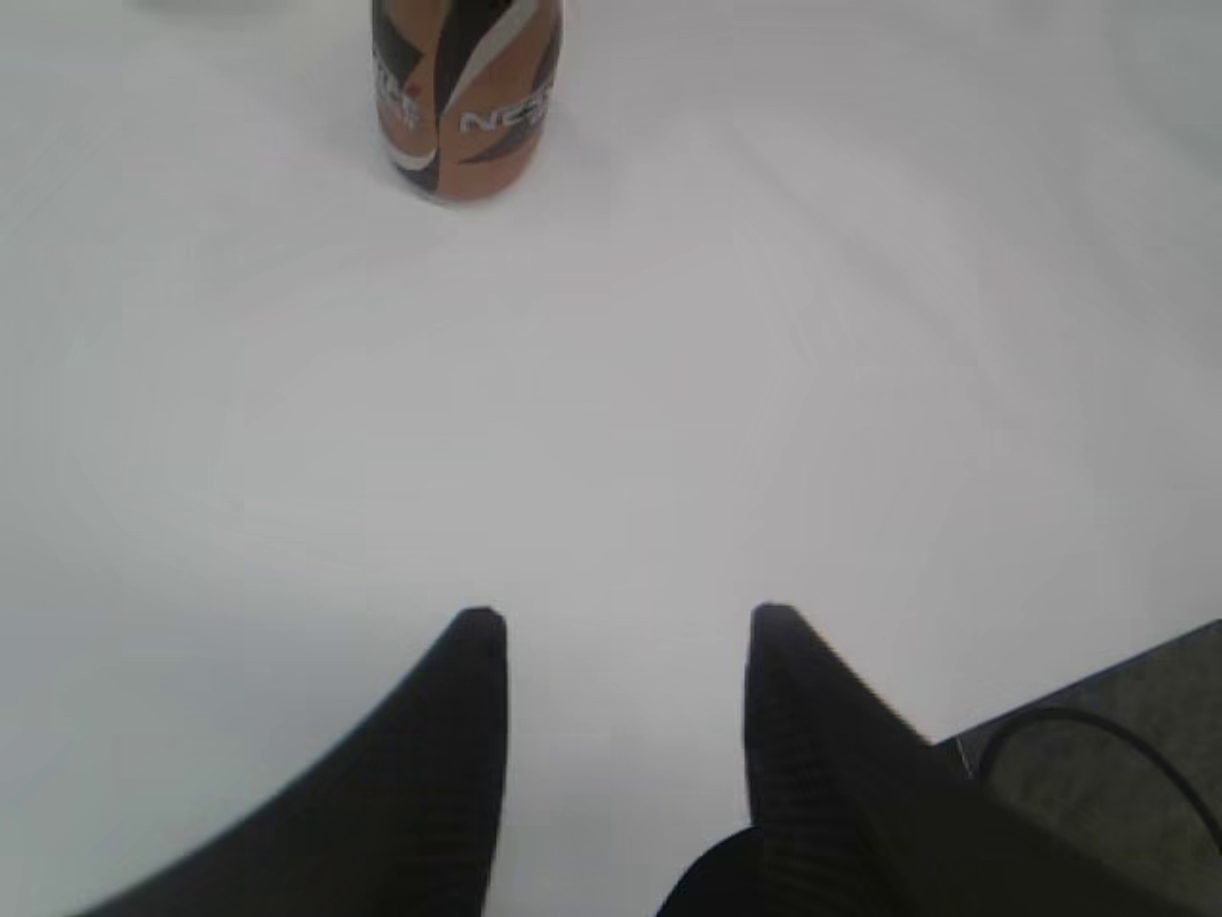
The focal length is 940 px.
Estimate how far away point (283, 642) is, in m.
0.306
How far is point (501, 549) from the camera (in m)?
0.326
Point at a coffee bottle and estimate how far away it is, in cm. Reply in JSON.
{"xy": [468, 94], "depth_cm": 27.7}
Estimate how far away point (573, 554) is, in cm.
33.1
